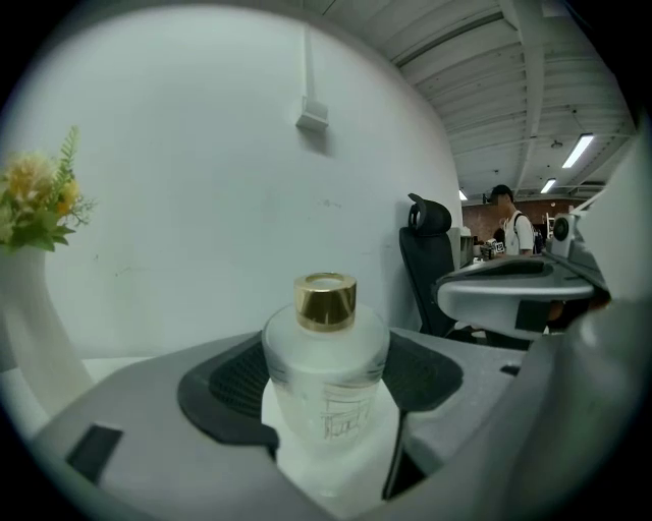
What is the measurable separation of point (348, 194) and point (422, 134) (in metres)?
1.038

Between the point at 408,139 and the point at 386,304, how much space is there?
93.5 centimetres

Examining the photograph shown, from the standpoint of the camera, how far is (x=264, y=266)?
1.066ft

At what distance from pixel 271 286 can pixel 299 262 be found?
0.286ft

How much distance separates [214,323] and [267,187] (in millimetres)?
319

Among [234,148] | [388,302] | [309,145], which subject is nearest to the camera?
[234,148]

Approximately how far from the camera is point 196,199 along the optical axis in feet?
0.796

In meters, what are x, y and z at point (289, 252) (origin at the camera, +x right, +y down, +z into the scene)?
(-0.085, -0.013, 0.356)

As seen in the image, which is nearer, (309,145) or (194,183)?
(194,183)

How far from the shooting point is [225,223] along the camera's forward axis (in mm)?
277

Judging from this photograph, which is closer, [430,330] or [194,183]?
[194,183]

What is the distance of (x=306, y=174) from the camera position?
0.374 metres

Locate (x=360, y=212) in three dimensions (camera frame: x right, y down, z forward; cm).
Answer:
(11.0, -14.8, 47.5)

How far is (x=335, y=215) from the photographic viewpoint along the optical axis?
42.3 centimetres

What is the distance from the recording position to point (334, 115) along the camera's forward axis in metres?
0.432

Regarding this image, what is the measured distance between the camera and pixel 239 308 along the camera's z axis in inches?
11.65

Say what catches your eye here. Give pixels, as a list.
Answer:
- gold cap (327,300)

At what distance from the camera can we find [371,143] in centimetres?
52.6
